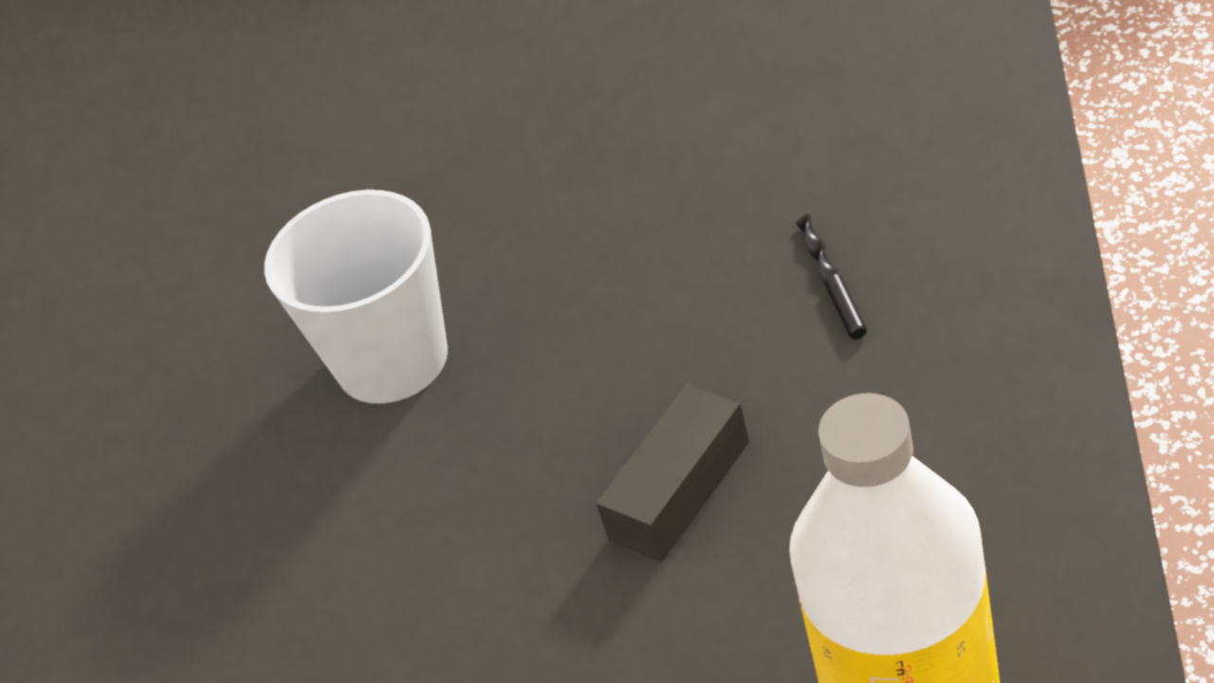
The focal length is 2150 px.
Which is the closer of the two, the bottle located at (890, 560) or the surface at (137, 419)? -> bottle located at (890, 560)
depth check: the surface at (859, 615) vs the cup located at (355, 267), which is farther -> cup located at (355, 267)
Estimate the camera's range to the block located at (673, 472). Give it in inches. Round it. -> 37
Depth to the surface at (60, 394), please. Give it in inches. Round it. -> 44
